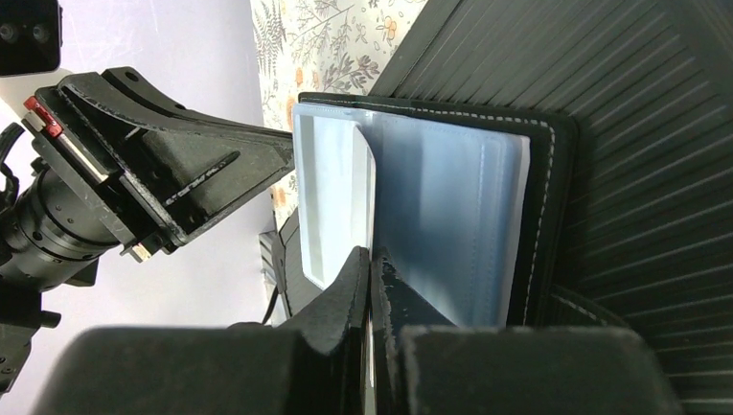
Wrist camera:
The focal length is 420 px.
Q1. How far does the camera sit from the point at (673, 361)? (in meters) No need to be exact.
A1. That's 0.08 meters.

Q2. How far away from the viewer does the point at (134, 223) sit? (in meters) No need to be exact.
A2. 0.22 meters or so.

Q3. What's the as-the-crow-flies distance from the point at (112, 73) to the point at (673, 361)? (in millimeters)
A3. Best guess: 269 millimeters.

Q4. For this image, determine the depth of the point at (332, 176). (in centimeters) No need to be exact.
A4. Roughly 18 centimeters from the viewpoint.

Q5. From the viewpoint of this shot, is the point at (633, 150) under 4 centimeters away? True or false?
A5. false

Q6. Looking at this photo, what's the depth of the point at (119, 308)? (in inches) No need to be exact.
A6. About 26 inches from the camera.

